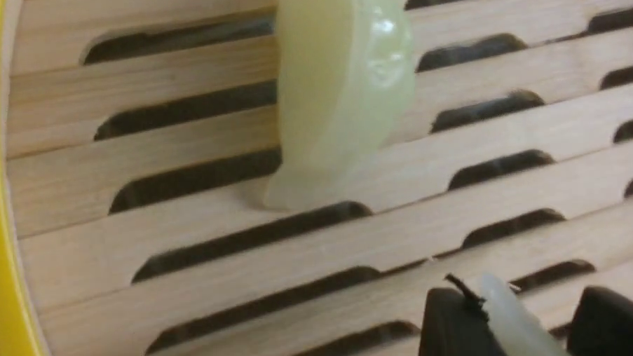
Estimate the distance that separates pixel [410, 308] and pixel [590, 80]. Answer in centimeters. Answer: approximately 7.7 cm
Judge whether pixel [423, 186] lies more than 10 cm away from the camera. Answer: yes
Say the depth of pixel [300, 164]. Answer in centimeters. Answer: approximately 12.4 cm
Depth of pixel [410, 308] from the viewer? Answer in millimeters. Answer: approximately 138 mm
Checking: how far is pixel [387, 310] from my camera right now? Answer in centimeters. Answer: approximately 13.5 cm
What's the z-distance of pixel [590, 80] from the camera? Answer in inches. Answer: approximately 6.5 in
